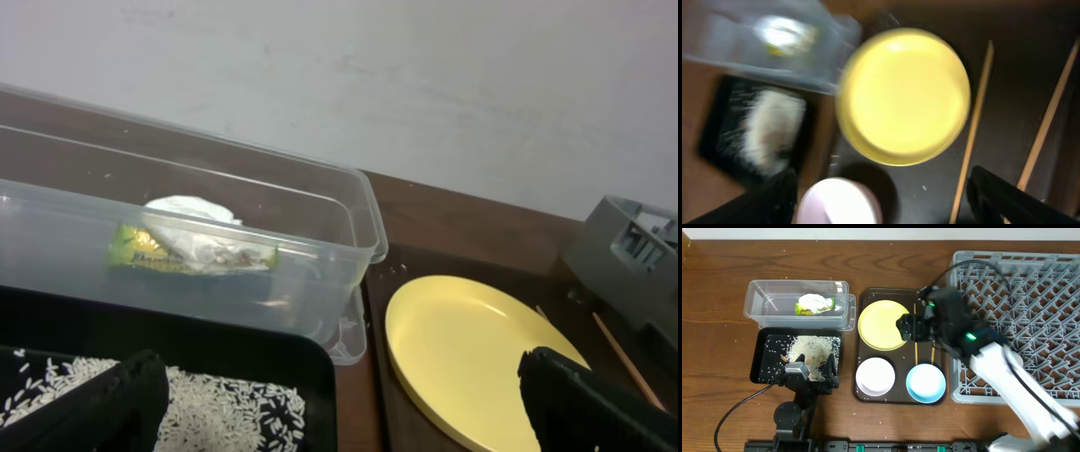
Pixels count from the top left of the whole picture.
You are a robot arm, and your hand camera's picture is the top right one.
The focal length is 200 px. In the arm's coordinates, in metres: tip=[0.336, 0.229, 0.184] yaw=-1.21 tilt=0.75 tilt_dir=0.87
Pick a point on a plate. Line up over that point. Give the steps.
Plate: at (903, 96)
Spot straight below the gripper: (939, 166)
Error right in the picture ≈ -0.044 m
Error up in the picture ≈ 0.095 m
Picture right, in the arm's axes = (cos(yaw), sin(yaw)) = (cos(-1.21), sin(-1.21)) = (0.353, -0.936)
Picture up, in the arm's axes = (-sin(yaw), cos(yaw)) = (0.936, 0.353)
Move = error right × picture right + error up × picture up = -0.044 × (0.353, -0.936) + 0.095 × (0.936, 0.353) = (0.073, 0.075) m
Goal = tip + move = (0.336, 0.229) + (0.073, 0.075) = (0.409, 0.304) m
Length of the move = √(0.073² + 0.075²) = 0.105 m
Lined up before the move (within 0.02 m)? 0.105 ≥ 0.02, so no
